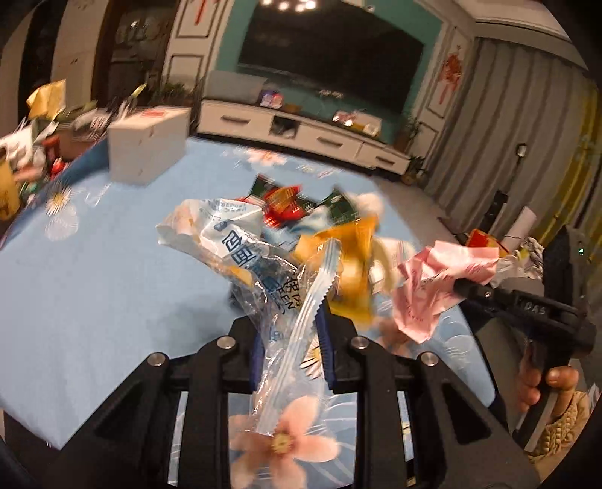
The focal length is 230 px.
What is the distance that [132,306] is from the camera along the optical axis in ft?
0.672

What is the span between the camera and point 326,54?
156.2cm

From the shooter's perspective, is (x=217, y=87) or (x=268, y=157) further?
(x=217, y=87)

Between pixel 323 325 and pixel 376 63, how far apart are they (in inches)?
96.89

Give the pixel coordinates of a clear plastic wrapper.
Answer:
(241,260)

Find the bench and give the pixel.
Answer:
[94, 301]

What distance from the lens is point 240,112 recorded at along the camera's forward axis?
164.3cm

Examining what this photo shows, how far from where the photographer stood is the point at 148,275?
24.3 cm

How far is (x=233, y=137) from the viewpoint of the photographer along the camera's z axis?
71.04 inches

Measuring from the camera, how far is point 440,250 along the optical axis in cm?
20.5

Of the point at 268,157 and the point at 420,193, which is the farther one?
the point at 420,193

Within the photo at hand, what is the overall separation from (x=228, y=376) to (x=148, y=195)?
398mm

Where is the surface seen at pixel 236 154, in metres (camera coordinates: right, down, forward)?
(-0.152, -0.238, 0.586)

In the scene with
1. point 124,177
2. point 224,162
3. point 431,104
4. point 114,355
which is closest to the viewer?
point 114,355

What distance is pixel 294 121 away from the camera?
5.935 ft

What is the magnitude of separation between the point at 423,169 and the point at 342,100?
4.277 feet

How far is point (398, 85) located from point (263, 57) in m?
1.349

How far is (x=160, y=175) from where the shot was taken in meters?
0.420

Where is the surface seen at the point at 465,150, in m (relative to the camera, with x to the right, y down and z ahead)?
(1.940, -1.025, 1.898)
